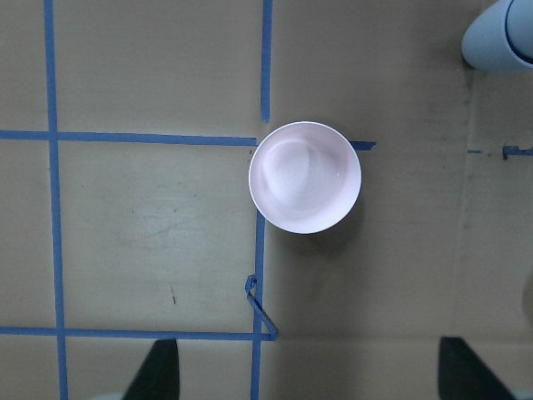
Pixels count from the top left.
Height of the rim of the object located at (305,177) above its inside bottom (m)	0.04 metres
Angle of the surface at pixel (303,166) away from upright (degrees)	88 deg
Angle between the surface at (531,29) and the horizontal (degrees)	84 deg
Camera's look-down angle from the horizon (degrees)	80 deg
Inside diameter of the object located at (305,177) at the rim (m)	0.11 metres
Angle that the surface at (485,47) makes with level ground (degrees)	85 deg
